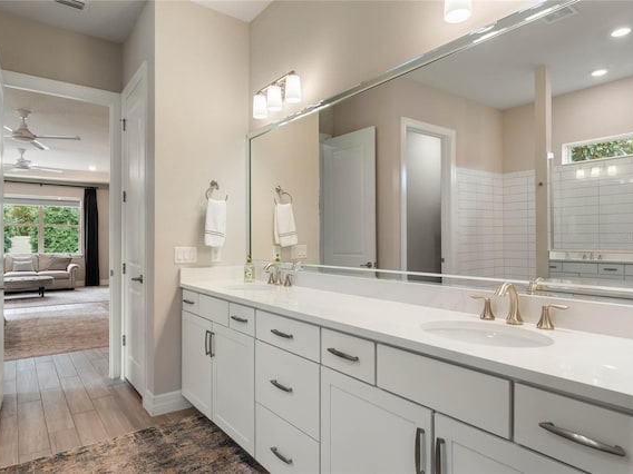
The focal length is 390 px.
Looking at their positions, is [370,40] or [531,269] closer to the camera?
[531,269]

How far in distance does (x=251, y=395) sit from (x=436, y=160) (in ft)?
4.55

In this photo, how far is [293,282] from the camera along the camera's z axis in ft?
8.38

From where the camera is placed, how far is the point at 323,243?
2.37 meters

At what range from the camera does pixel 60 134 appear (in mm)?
6094

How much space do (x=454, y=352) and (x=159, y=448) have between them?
187 cm

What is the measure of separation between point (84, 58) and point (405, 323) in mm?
3293

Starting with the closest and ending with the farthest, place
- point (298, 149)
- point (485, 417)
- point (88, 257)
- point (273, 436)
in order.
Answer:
point (485, 417), point (273, 436), point (298, 149), point (88, 257)

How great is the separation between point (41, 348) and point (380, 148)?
4132mm

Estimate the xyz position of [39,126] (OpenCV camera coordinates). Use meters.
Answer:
(-4.06, -1.63, 5.69)

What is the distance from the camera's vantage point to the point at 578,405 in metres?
0.83

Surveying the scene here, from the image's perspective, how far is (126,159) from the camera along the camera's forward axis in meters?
3.19

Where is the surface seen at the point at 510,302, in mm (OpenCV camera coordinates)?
(669, 225, 1378)

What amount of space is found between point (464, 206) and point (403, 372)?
2.56ft

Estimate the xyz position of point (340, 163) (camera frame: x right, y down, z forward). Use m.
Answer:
(0.14, -0.42, 2.26)

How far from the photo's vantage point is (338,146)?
2.27 m

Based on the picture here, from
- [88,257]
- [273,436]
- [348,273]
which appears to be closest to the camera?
[273,436]

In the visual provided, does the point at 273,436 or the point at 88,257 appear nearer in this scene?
the point at 273,436

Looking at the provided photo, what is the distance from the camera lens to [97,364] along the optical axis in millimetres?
3599

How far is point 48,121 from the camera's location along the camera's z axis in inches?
214

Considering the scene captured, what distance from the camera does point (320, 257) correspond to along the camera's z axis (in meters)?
2.39

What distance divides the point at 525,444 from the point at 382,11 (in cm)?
190

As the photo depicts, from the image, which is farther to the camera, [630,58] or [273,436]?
[273,436]
